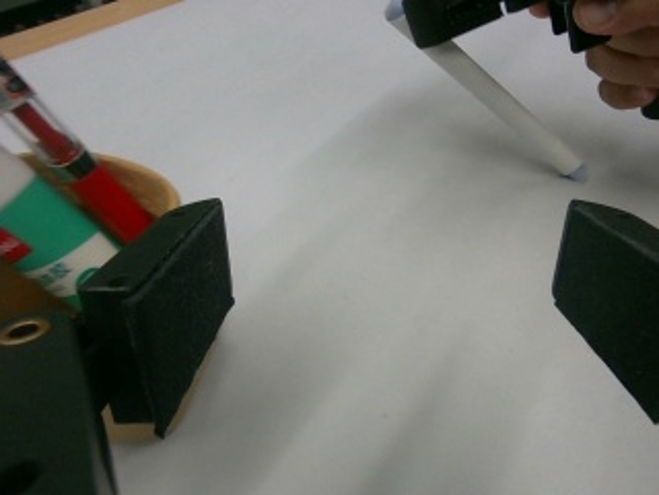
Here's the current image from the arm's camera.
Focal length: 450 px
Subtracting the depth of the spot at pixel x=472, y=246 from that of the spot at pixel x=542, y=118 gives 75 millimetres.
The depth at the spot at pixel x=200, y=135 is 290 millimetres.
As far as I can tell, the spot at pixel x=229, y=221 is 237 millimetres from the camera.
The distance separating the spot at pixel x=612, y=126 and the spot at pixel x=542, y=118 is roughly 47 millimetres.
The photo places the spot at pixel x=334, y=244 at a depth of 224 millimetres.
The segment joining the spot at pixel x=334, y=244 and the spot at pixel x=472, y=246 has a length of 69 millimetres.
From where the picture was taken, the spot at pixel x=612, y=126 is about 288 millimetres away.
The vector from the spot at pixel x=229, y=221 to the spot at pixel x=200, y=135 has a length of 84 millimetres.
